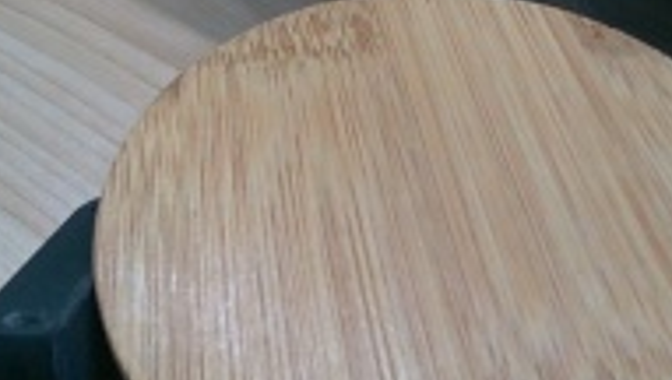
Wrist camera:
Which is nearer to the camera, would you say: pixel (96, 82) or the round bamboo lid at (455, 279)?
The round bamboo lid at (455, 279) is in front.

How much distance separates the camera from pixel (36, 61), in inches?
Maybe 10.3 in.

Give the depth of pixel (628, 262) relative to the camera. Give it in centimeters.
Roughly 5.7 cm from the viewpoint.

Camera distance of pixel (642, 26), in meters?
That's 0.190 m.

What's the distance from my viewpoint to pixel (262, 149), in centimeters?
I'd estimate 6.6 cm.

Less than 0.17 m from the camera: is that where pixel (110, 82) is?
No

